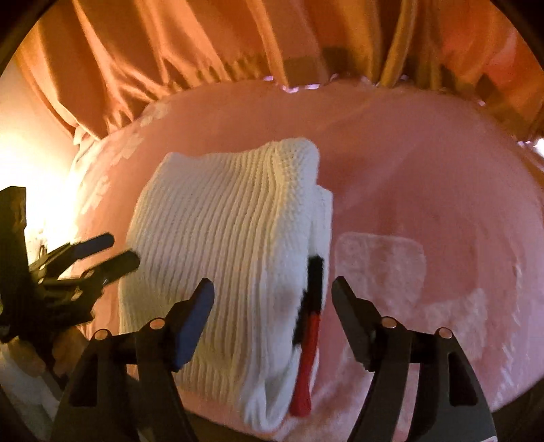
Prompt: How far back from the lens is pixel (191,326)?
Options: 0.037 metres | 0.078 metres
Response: 0.078 metres

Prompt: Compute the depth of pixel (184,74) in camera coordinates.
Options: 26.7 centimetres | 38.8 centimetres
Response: 38.8 centimetres

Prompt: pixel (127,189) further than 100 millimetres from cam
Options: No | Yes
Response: Yes

